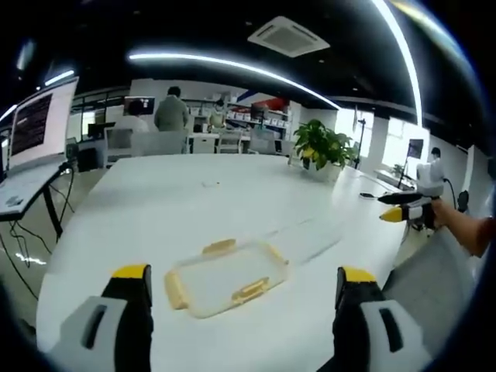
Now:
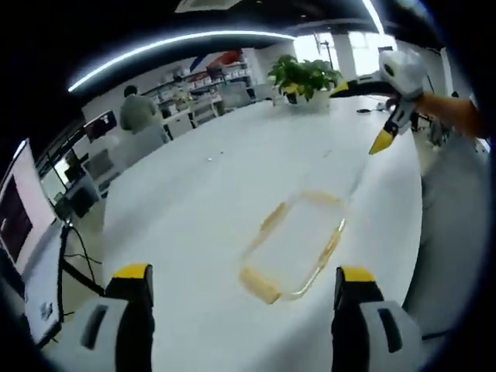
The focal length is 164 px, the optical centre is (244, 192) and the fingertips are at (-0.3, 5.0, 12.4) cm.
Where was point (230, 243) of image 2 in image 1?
[175, 251]
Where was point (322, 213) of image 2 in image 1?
[263, 265]
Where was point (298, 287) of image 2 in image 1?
[204, 310]
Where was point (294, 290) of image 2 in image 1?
[199, 310]
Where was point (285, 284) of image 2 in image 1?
[196, 301]
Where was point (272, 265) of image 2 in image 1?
[195, 282]
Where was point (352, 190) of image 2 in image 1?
[305, 261]
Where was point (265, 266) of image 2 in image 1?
[188, 280]
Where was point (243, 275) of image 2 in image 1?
[167, 277]
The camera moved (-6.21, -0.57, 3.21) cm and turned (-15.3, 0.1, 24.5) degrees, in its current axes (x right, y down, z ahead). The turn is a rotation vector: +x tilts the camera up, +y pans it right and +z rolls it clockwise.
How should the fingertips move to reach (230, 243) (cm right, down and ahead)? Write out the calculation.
Same point in image 1: (175, 251)
Lens distortion: too large to triangulate
Depth by eye: about 25.9 cm
Right of the camera: about -2.4 cm
Down from the camera: about 8.4 cm
Offset = (right, down, depth) - fingertips = (-2.4, 8.4, 25.9) - (-0.3, 5.0, 12.4) = (-2.1, 3.4, 13.5) cm
Between the fingers? no
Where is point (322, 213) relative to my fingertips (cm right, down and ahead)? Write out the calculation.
Same point in image 1: (263, 265)
Lens distortion: small
Corrected for the turn = (263, 265) rotated by (15.3, -0.1, -24.5) degrees = (279, 205)
Disparity in x = 279 - 322 = -43 px
Pixels from centre = 279 - 244 = 35 px
Depth = (focal length * move right - pixels from centre * move ahead) / disparity = (164 * (-6.21) - 35 * 3.21) / (-43) = (-1018.44 - 112.35) / (-43) = -1130.79 / (-43) = 26.3 cm
Right of the camera: about 13.5 cm
Down from the camera: about 3.7 cm
Offset = (right, down, depth) - fingertips = (13.5, 3.7, 26.3) - (-0.3, 5.0, 12.4) = (13.8, -1.3, 13.9) cm
Between the fingers? no
